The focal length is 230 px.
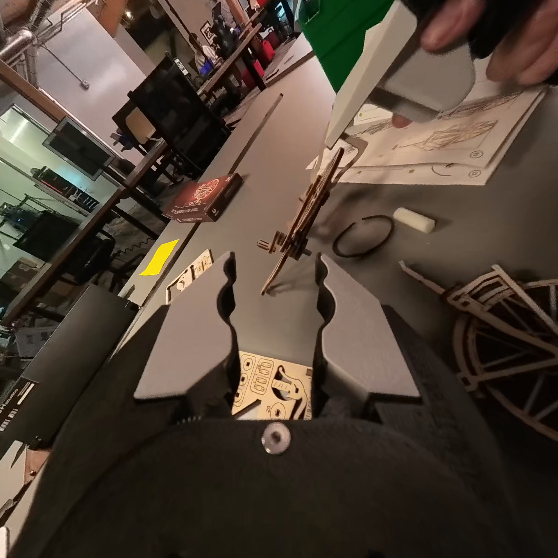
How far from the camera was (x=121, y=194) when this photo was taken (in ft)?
6.40

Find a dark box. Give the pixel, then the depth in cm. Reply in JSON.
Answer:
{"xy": [205, 199], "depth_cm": 40.8}

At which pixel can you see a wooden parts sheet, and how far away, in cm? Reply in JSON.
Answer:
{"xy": [271, 386], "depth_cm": 16.1}

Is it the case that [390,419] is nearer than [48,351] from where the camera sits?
Yes

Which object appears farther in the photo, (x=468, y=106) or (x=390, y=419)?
(x=468, y=106)

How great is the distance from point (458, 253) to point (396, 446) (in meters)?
0.13

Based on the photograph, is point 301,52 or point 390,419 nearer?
point 390,419

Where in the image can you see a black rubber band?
(362, 235)

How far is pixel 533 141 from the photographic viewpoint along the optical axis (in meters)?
0.15

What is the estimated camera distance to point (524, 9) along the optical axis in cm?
10.8

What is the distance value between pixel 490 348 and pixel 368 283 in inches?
2.82

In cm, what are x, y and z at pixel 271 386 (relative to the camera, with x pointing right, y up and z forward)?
(-0.5, -7.4, 16.2)

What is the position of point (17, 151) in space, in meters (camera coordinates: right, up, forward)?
(-4.804, 2.344, 4.307)

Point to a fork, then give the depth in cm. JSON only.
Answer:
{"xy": [511, 334], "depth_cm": 9.9}

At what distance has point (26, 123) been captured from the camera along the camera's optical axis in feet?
14.14

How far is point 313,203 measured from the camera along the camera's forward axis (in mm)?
170

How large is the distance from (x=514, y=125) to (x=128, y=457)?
248 millimetres

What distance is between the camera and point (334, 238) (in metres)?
0.20

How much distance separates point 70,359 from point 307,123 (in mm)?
556

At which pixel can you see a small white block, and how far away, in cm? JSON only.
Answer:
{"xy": [413, 223], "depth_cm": 15.9}

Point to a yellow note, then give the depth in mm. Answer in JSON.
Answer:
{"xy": [160, 256], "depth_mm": 461}

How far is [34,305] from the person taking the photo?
5.917 ft

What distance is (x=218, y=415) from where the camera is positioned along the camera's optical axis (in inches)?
2.26
